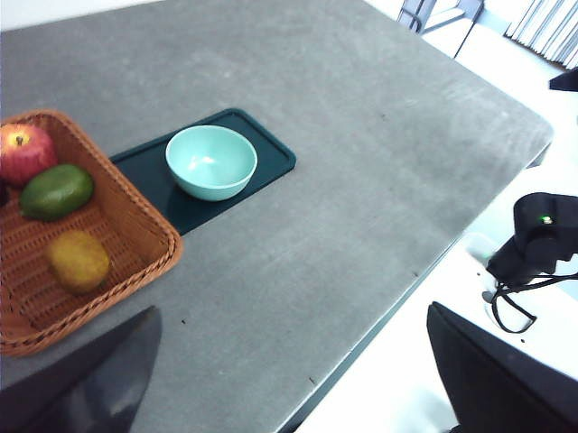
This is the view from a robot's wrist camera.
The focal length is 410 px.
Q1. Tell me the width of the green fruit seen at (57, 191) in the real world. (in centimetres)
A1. approx. 5.5 centimetres

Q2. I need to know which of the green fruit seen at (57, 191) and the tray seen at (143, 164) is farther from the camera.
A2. the tray

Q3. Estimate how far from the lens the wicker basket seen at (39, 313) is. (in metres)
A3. approx. 0.431 metres

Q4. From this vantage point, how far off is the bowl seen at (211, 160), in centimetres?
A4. approx. 61.9 centimetres

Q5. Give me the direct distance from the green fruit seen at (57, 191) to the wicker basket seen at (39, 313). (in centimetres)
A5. approx. 13.6 centimetres

